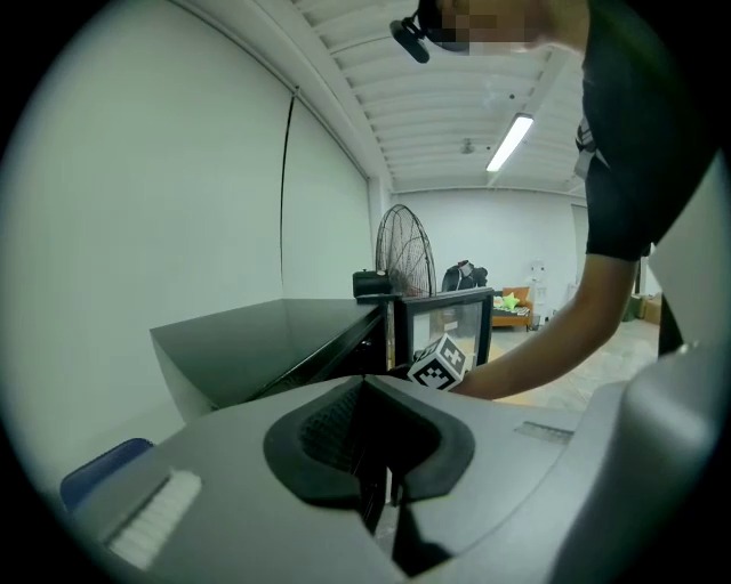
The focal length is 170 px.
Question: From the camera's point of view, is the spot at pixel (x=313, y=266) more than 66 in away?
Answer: No

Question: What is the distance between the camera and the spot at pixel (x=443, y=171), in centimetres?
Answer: Estimated at 261.6 cm.

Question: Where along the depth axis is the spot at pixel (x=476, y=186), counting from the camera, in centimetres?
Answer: Estimated at 270.0 cm.

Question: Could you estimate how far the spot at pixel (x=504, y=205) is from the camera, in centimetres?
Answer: Around 273.4 cm.

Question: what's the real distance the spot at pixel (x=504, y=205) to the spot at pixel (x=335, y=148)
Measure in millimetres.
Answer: It's about 3381 mm.

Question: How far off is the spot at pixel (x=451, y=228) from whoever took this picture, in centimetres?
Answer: 305.8 cm, roughly.

